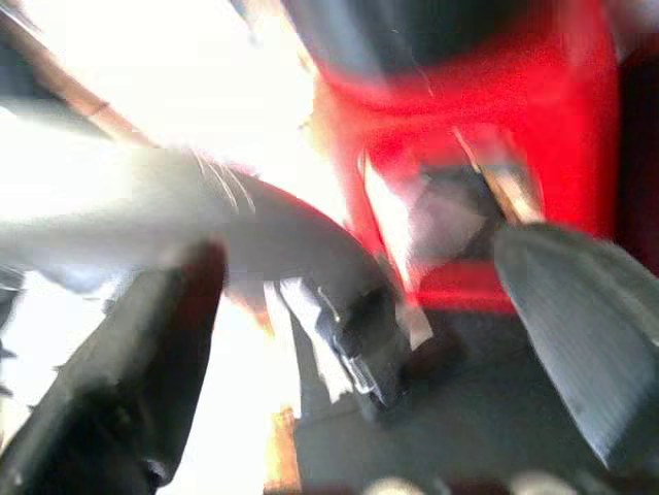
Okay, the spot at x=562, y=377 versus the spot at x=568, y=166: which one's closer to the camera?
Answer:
The spot at x=562, y=377
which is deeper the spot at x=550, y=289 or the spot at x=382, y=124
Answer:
The spot at x=382, y=124
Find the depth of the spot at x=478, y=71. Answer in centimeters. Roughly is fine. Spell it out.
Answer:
Thirty-two centimetres
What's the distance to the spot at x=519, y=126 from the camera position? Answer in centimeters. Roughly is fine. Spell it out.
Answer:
Thirty-three centimetres
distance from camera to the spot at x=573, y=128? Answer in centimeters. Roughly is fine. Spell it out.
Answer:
Thirty-two centimetres
